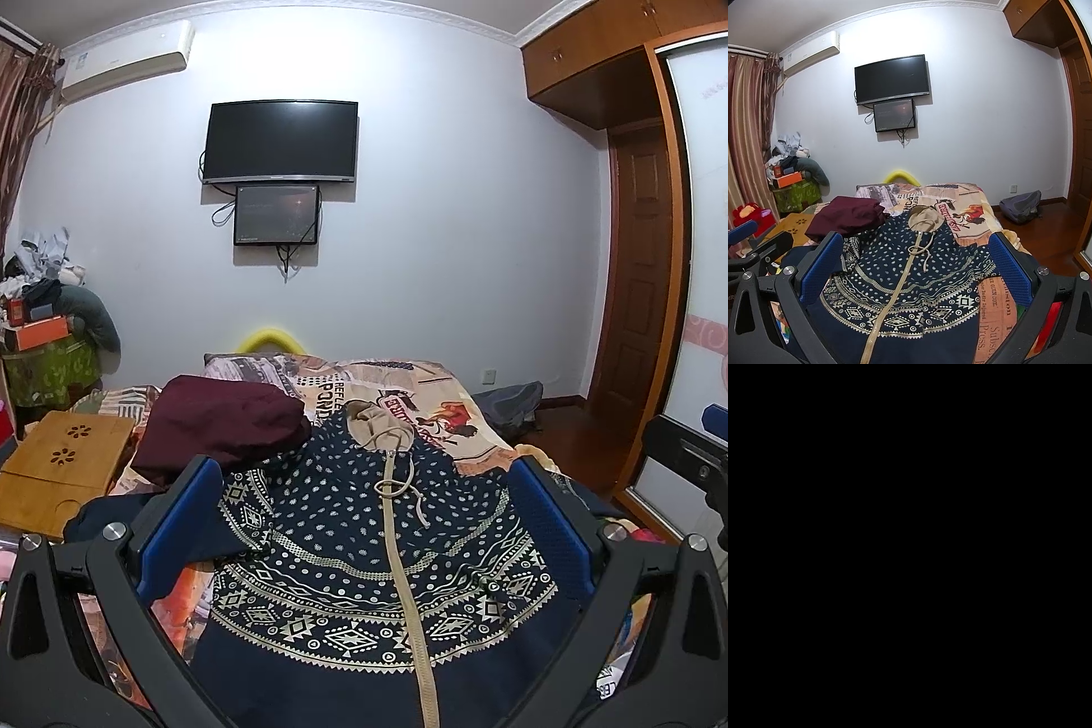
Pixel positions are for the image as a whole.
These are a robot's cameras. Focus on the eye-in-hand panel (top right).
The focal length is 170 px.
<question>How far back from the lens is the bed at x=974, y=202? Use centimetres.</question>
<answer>approx. 88.5 cm</answer>
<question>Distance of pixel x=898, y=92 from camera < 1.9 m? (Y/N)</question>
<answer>Y</answer>
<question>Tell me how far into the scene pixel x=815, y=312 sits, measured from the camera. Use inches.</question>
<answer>approx. 10.8 in</answer>
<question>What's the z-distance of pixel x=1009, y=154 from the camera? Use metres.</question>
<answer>approx. 1.583 m</answer>
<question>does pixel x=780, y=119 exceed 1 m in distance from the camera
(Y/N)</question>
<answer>Y</answer>
